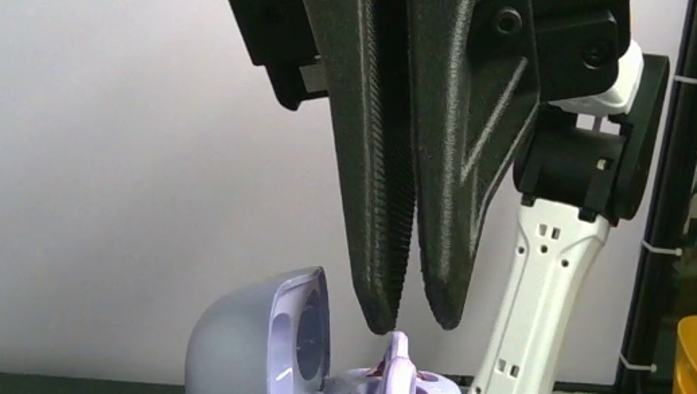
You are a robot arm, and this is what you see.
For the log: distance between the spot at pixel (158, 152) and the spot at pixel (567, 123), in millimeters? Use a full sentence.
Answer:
The actual distance between the spot at pixel (158, 152) and the spot at pixel (567, 123) is close to 478 millimeters.
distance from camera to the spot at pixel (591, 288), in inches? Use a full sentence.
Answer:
The estimated depth of the spot at pixel (591, 288) from the camera is 29.1 inches.
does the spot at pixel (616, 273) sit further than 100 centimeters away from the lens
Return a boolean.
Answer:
false
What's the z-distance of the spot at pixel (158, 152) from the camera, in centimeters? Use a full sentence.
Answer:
In this image, the depth of the spot at pixel (158, 152) is roughly 71.2 centimeters.
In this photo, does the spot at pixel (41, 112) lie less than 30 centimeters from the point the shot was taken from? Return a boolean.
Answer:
false
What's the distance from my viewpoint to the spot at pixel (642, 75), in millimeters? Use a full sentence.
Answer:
The spot at pixel (642, 75) lies at roughly 420 millimeters from the camera.
